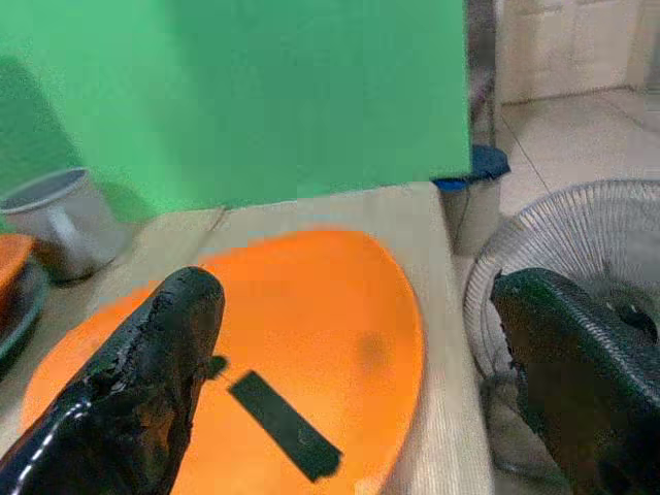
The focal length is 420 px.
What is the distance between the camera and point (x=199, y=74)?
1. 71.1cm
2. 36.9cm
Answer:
2.
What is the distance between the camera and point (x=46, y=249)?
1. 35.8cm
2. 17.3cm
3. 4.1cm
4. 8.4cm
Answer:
1.
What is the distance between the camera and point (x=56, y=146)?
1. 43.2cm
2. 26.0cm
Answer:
1.
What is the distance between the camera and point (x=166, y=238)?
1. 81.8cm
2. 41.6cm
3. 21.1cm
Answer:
2.
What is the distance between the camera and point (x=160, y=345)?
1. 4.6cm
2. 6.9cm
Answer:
2.
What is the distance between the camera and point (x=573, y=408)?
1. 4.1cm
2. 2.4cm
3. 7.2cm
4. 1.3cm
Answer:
3.
